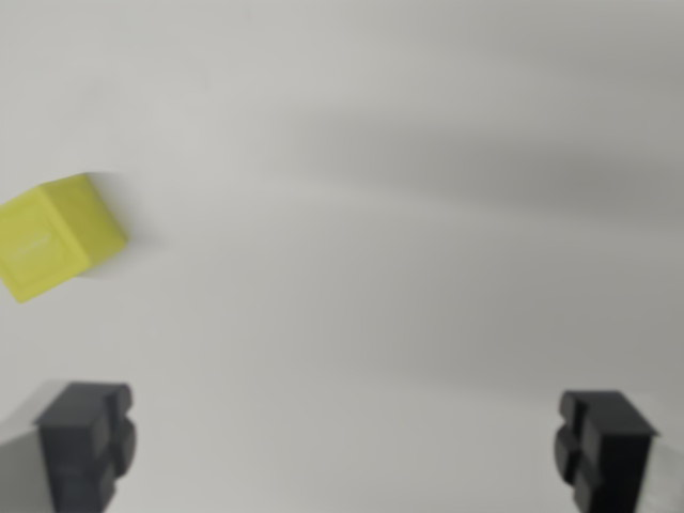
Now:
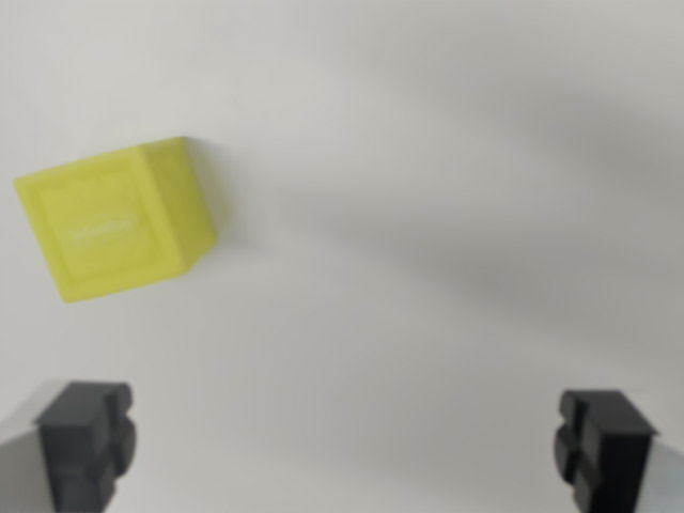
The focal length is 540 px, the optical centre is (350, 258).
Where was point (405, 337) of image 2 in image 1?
[286, 287]
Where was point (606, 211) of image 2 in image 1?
[405, 161]
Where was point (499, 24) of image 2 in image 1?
[285, 43]
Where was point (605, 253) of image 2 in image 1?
[415, 193]
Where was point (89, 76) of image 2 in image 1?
[11, 144]
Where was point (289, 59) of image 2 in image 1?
[144, 101]
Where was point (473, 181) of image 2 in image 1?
[301, 160]
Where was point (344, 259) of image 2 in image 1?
[224, 237]
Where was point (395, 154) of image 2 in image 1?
[239, 152]
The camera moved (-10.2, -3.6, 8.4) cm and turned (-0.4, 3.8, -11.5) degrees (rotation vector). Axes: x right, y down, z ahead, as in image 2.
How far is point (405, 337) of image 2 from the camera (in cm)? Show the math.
In image 1: (286, 287)
Lens distortion: small
Without the rotation = (286, 287) rotated by (0.4, -3.8, 11.5) degrees = (245, 266)
Disparity in x = 245 − 405 = -160 px
Pixels from centre = 245 − 350 = -105 px
Depth = (focal length × move right − pixels from centre × move ahead) ÷ disparity = (540 × (-10.2) − (-105) × 8.4) ÷ (-160) = (-5508 − (-882)) ÷ (-160) = -4626 ÷ (-160) = 28.9 cm
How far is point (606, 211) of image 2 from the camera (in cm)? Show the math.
In image 1: (405, 161)
Lens distortion: small
Without the rotation = (405, 161) rotated by (0.4, -3.8, 11.5) degrees = (388, 167)
Disparity in x = 388 − 606 = -218 px
Pixels from centre = 388 − 350 = 38 px
Depth = (focal length × move right − pixels from centre × move ahead) ÷ disparity = (540 × (-10.2) − 38 × 8.4) ÷ (-218) = (-5508 − 319.2) ÷ (-218) = -5827.2 ÷ (-218) = 26.7 cm
